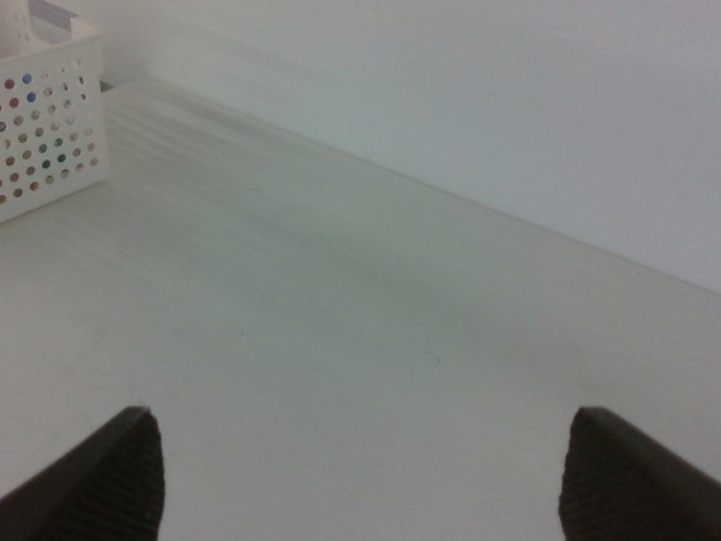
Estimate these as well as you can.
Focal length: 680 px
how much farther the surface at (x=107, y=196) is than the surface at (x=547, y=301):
9.0 cm
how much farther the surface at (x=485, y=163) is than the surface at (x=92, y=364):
17.2 cm
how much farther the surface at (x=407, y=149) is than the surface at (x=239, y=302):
15.8 cm
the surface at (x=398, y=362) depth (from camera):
49.8 cm
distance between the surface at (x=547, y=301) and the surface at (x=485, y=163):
15.8 cm
